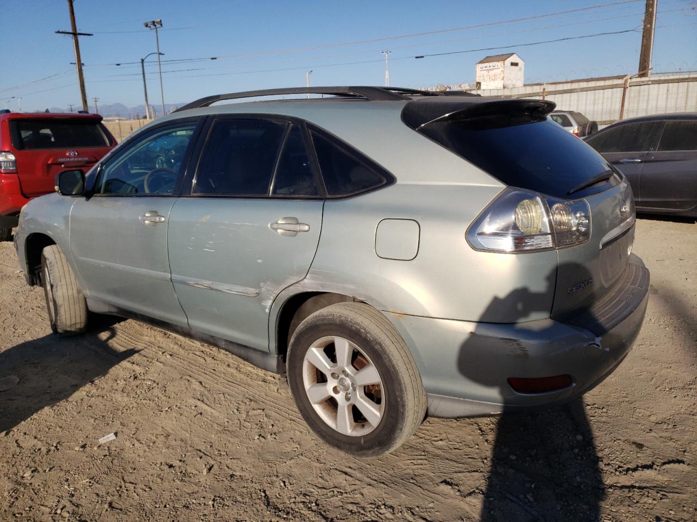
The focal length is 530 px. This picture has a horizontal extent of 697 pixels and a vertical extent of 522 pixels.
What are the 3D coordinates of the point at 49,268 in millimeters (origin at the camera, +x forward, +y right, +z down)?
(4137, -2354, 62)

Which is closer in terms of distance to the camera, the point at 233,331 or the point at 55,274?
the point at 233,331

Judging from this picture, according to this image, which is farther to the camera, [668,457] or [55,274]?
[55,274]

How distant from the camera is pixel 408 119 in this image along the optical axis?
2.44m

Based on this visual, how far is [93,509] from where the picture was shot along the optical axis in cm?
233

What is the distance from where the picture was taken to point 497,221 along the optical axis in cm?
209

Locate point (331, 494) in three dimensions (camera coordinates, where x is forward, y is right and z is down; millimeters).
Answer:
(2373, -77, 1056)

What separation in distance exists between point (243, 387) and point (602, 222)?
7.56 ft

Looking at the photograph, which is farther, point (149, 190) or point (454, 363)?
point (149, 190)

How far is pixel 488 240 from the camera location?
2.08 metres

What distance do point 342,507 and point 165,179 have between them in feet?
7.35

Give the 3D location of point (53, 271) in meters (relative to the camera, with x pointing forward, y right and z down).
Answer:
(4.10, -2.30, 0.08)

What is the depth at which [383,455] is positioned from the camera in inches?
103

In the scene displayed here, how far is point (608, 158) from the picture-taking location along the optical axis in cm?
780

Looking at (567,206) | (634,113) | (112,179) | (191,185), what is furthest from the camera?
(634,113)

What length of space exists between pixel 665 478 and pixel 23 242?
4.78m

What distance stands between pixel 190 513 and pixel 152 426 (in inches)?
32.4

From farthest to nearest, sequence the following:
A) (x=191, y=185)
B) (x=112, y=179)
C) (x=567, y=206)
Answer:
(x=112, y=179)
(x=191, y=185)
(x=567, y=206)

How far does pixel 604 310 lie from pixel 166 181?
8.60ft

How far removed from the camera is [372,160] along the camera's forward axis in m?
2.46

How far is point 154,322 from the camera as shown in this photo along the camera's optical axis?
358 centimetres

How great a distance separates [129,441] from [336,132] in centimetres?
198

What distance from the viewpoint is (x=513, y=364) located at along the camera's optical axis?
2.09 m
